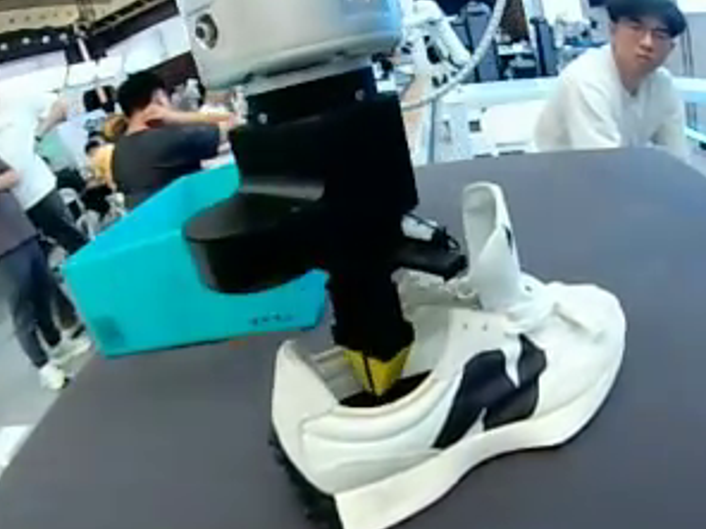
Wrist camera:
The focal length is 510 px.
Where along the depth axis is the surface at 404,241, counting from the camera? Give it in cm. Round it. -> 25 centimetres
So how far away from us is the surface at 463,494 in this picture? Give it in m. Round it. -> 0.29 metres
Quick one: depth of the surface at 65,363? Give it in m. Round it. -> 2.39 metres
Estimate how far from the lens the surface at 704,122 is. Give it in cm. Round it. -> 389 centimetres
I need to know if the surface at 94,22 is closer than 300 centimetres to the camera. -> nope
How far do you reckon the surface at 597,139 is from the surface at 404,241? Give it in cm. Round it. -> 117 centimetres
